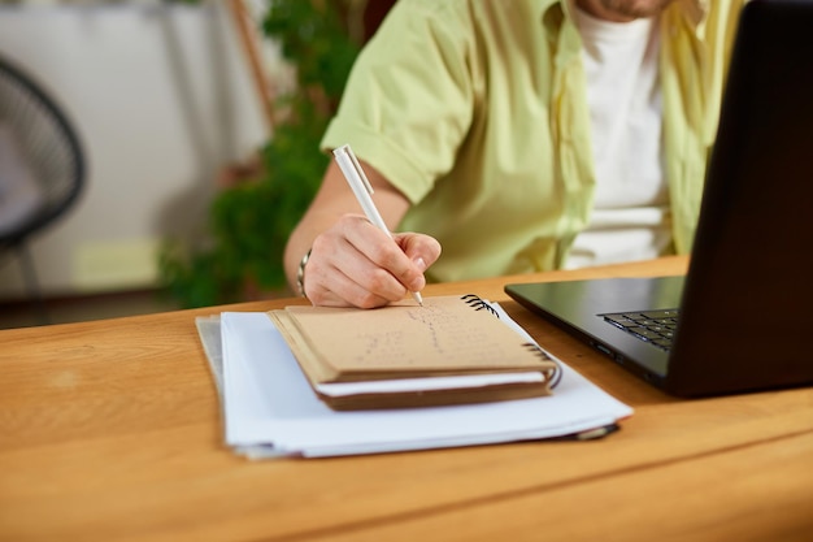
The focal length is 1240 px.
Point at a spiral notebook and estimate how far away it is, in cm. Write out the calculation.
Pixel: (414, 355)
Edge pixels: (287, 342), (557, 368)
Size in pixels = √((557 − 287)² + (368 − 342)²) = 271 px
True size ≈ 19.0 cm
Depth = focal length × true size ÷ size in pixels = 1240 × 19.0 ÷ 271 = 86.9 cm
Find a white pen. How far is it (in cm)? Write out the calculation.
Pixel: (364, 193)
Edge pixels: (339, 147), (422, 306)
Size in pixels = √((422 − 339)² + (306 − 147)²) = 179 px
True size ≈ 15.3 cm
Depth = focal length × true size ÷ size in pixels = 1240 × 15.3 ÷ 179 = 106.0 cm
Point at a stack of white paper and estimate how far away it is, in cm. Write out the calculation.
Pixel: (322, 429)
Edge pixels: (217, 382), (630, 413)
Size in pixels = √((630 − 217)² + (413 − 382)²) = 414 px
True size ≈ 27.9 cm
Depth = focal length × true size ÷ size in pixels = 1240 × 27.9 ÷ 414 = 83.6 cm
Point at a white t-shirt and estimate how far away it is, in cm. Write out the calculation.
Pixel: (625, 143)
Edge pixels: (622, 24), (625, 260)
Size in pixels = √((625 − 622)² + (260 − 24)²) = 236 px
True size ≈ 28.8 cm
Depth = focal length × true size ÷ size in pixels = 1240 × 28.8 ÷ 236 = 151.3 cm
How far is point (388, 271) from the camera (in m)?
1.021
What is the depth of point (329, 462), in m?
0.785
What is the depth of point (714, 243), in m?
0.807
